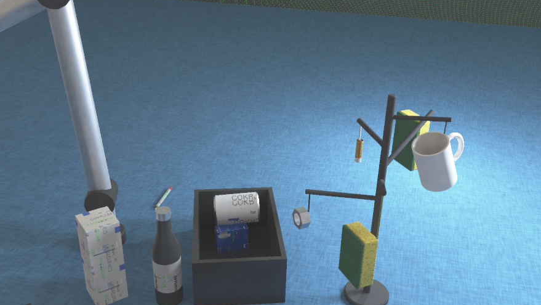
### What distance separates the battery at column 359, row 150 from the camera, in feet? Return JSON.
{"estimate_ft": 3.8}

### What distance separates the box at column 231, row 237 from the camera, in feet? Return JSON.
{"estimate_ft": 4.5}

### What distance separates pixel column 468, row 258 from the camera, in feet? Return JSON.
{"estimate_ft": 4.5}

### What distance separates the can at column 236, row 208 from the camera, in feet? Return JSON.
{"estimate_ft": 4.4}

